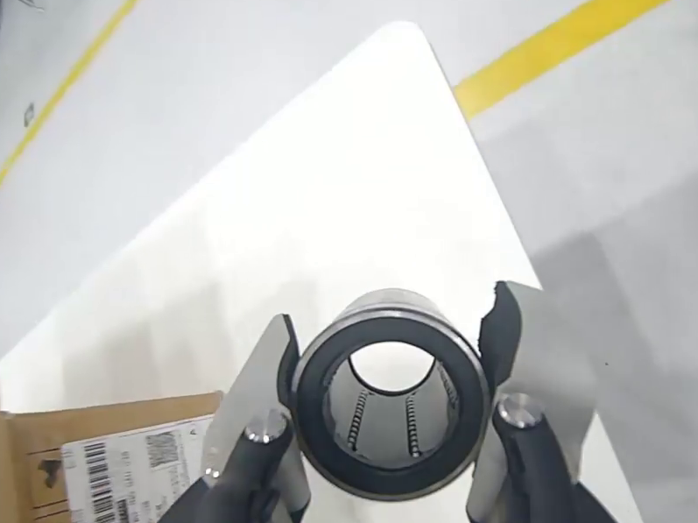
<question>What's the grasp width for the metal sleeve in m?</question>
<answer>0.049 m.</answer>
<question>Could you estimate how far the metal sleeve is from the camera in m?</question>
<answer>0.105 m.</answer>
<question>Range to the table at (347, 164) in m?</question>
<answer>0.323 m.</answer>
